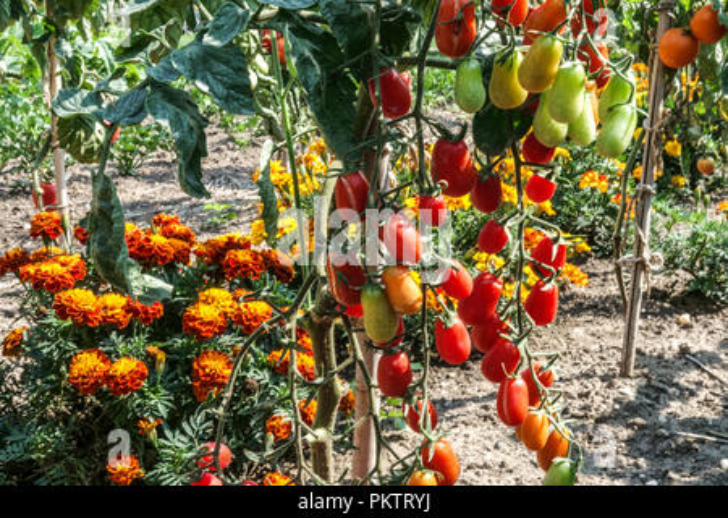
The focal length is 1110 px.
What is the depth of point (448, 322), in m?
1.171
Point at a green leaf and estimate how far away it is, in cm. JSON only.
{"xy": [109, 233], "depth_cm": 106.9}
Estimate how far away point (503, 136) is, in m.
1.055
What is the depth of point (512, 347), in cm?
113.9
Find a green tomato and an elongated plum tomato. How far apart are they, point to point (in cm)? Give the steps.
Green tomato: at (567, 93), depth ≈ 95.4 cm
Elongated plum tomato: at (453, 167), depth ≈ 107.5 cm
Gap across the image ≈ 10.3 cm
Depth gap = 107.5 − 95.4 = 12.1 cm
Distance = √(gap across the image² + depth gap²) = √(10.3² + 12.1²) = 15.9 cm
